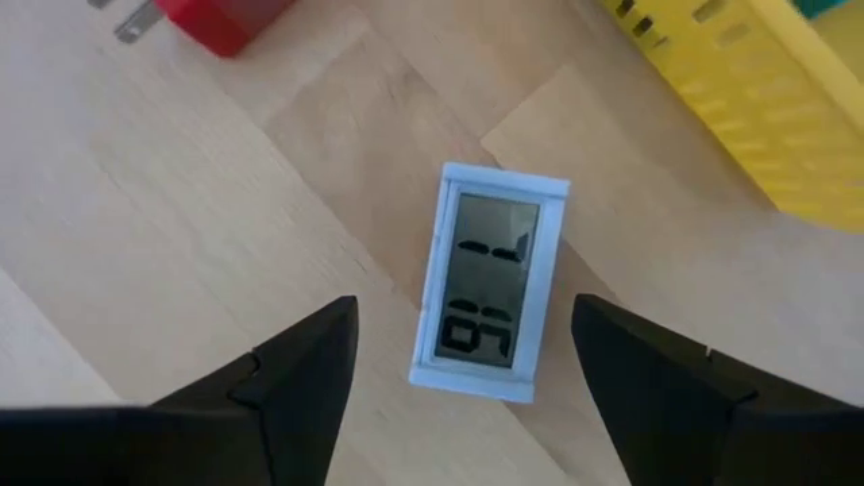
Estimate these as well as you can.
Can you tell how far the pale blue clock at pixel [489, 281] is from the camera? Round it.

Approximately 12 centimeters.

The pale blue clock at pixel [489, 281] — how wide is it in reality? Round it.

About 3 centimeters, judging by the image.

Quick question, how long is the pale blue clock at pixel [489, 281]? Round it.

Best guess, 6 centimeters.

